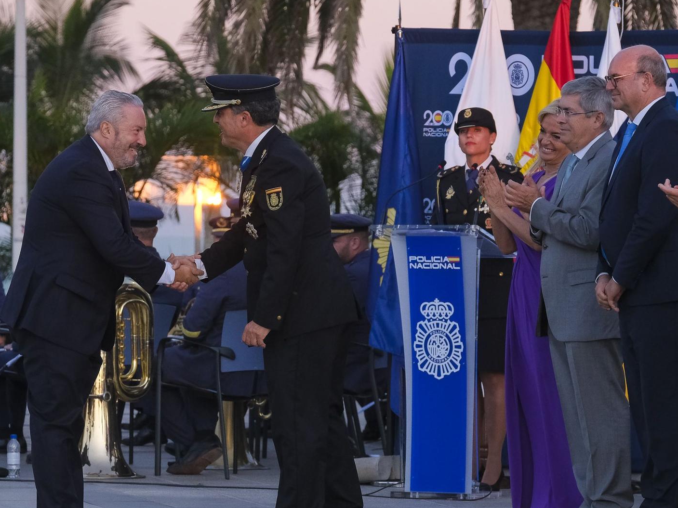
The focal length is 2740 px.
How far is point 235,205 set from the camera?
60.8 feet

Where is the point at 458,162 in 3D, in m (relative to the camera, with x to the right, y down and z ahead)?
(0.83, -0.64, 19.02)

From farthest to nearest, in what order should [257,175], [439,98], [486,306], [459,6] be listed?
1. [459,6]
2. [439,98]
3. [486,306]
4. [257,175]

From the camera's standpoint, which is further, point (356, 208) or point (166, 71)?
point (166, 71)

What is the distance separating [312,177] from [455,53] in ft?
29.6

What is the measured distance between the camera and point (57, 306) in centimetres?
1098

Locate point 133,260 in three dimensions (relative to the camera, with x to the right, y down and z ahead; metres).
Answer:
(-0.84, 0.03, 11.16)

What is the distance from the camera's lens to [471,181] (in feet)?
53.6

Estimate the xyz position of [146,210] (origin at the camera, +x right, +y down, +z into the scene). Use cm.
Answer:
(-134, -30, 1906)

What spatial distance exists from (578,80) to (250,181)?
2.38 meters

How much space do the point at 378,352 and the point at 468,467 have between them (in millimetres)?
3840

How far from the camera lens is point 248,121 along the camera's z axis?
11103mm

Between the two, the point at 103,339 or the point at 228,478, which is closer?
the point at 103,339

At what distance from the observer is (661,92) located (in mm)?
11768

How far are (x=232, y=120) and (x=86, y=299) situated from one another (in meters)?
0.93

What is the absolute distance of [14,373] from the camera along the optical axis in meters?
20.2

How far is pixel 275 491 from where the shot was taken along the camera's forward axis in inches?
635

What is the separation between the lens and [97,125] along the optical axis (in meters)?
11.5

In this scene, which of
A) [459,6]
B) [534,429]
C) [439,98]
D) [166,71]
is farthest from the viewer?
[166,71]

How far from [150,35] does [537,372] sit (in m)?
35.3

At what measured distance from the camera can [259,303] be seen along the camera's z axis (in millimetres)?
10682

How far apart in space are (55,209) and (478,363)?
18.1 feet

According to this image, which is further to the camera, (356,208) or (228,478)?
(356,208)
